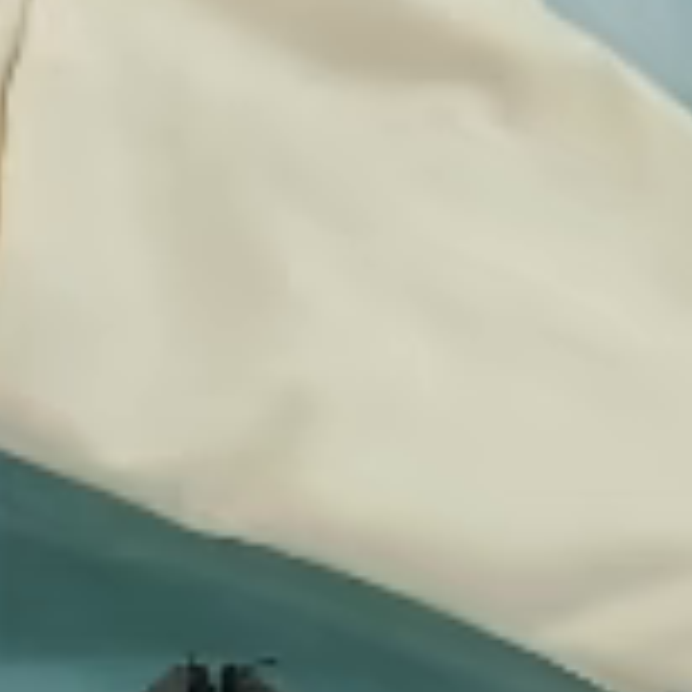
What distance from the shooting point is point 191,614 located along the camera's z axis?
1.229 feet

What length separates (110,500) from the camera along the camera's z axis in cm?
36.9

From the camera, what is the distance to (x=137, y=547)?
0.371 metres

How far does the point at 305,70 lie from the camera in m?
0.340

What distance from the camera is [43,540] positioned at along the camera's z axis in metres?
0.358

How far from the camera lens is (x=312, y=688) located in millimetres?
389
